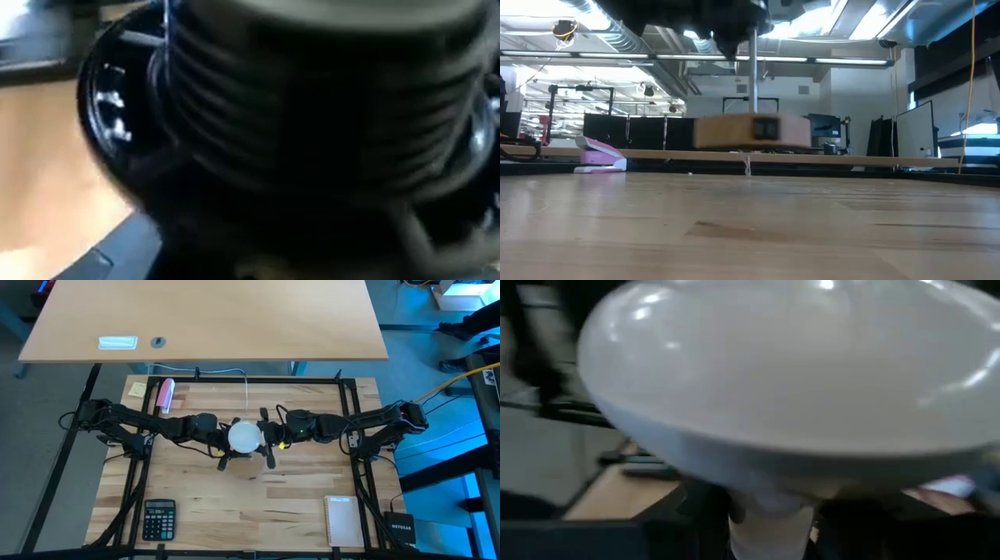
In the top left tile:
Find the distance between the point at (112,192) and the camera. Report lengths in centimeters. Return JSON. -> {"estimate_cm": 40.5}
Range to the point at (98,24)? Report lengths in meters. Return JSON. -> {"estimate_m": 0.521}
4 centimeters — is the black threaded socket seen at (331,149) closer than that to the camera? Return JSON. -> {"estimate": false}
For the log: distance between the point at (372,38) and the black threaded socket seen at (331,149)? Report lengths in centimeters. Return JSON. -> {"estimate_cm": 1.4}
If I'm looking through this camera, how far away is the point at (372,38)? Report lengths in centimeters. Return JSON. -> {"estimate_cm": 5.6}
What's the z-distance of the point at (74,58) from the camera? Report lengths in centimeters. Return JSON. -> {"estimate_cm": 52.0}
